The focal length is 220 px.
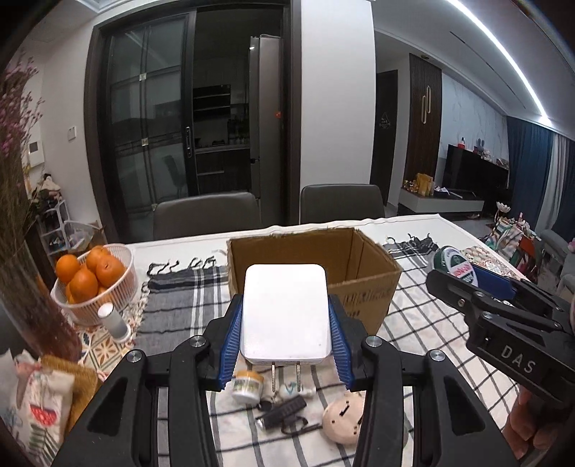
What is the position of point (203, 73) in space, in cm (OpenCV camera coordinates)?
(-124.9, -261.1, 244.3)

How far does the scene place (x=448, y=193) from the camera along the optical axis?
2.483 meters

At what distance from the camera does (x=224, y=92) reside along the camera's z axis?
2686 millimetres

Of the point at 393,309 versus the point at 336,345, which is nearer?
the point at 336,345

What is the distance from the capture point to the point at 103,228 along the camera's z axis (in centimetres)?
129.2

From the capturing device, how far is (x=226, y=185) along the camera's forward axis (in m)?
3.278

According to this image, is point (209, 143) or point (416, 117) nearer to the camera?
point (416, 117)

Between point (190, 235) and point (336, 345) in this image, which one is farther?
point (190, 235)

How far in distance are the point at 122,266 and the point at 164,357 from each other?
438 millimetres

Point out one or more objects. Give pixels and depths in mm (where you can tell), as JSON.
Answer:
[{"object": "open cardboard box", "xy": [363, 273]}, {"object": "white charger", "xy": [286, 313], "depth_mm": 102}]

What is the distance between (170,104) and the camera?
3.691 feet

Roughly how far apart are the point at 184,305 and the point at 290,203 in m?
1.297

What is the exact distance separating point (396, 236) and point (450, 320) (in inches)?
15.13

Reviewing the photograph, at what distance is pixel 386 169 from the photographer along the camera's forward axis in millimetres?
2929

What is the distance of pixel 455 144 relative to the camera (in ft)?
7.897

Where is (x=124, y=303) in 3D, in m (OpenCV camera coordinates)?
(-0.360, 0.133, 0.385)

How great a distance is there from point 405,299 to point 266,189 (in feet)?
4.871

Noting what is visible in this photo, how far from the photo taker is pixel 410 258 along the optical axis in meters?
0.567
